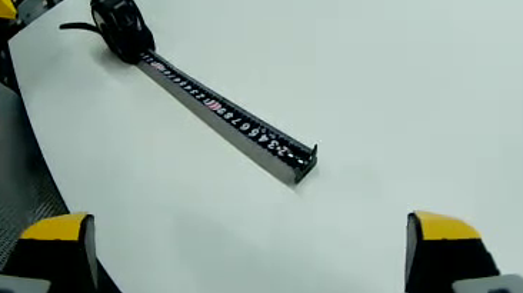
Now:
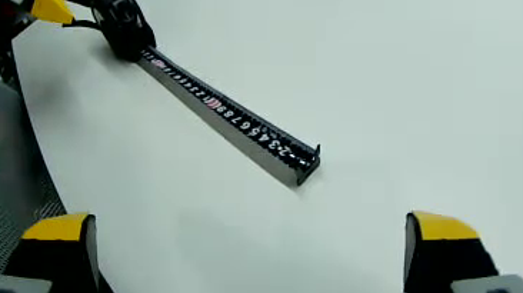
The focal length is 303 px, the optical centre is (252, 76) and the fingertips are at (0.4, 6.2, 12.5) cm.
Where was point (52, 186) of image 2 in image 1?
[52, 184]
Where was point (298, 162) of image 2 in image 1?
[296, 161]
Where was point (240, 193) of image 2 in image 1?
[240, 191]
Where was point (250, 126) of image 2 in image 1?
[250, 127]
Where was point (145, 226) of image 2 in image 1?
[145, 224]
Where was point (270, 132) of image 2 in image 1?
[269, 132]
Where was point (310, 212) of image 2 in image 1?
[308, 210]
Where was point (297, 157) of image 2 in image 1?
[295, 157]
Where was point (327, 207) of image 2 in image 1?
[325, 205]
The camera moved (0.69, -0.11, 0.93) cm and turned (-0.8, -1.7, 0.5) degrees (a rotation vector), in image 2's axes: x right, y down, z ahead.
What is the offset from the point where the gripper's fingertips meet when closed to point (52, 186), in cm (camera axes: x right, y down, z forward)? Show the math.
Same point in image 1: (52, 184)
Lens distortion: too large to triangulate
Estimated depth ≈ 24.7 cm
Right of the camera ≈ -20.6 cm
Down from the camera ≈ 11.3 cm
From the fingertips = (right, down, depth) - fingertips = (-20.6, 11.3, 24.7) - (0.4, 6.2, 12.5) = (-21.0, 5.1, 12.2) cm
Between the fingers? no
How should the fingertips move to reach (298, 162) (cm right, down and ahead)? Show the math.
Same point in image 1: (296, 161)
Lens distortion: small
Corrected for the turn = (296, 161) rotated by (0.8, 1.7, -0.5) degrees = (306, 156)
Shift in x = 306 - 298 = 8 px, too small to triangulate
Estimated depth ≈ 19.7 cm
Right of the camera ≈ 3.1 cm
Down from the camera ≈ 5.8 cm
From the fingertips = (right, down, depth) - fingertips = (3.1, 5.8, 19.7) - (0.4, 6.2, 12.5) = (2.7, -0.4, 7.2) cm
Between the fingers? no
